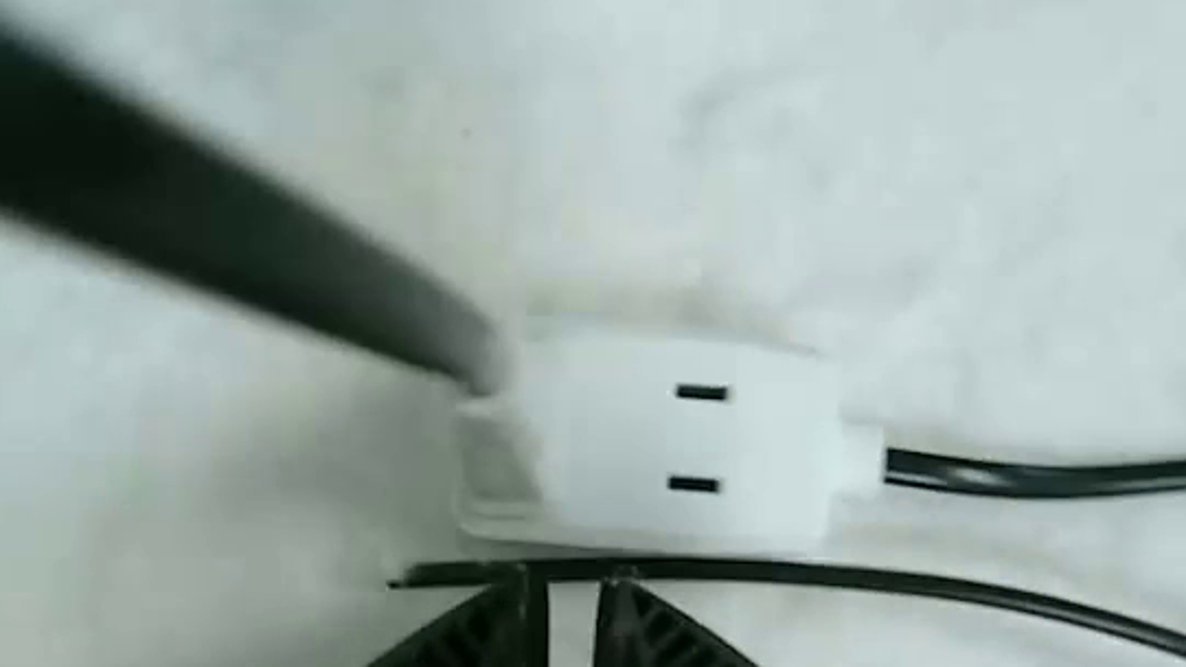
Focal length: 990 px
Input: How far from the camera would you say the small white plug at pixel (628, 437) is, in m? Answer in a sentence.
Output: Seen from the camera, the small white plug at pixel (628, 437) lies at a depth of 0.153 metres.
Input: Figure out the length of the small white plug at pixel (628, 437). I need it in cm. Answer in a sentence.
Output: Judging from the image, the small white plug at pixel (628, 437) is about 6.6 centimetres long.
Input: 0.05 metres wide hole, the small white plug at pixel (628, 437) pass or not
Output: yes
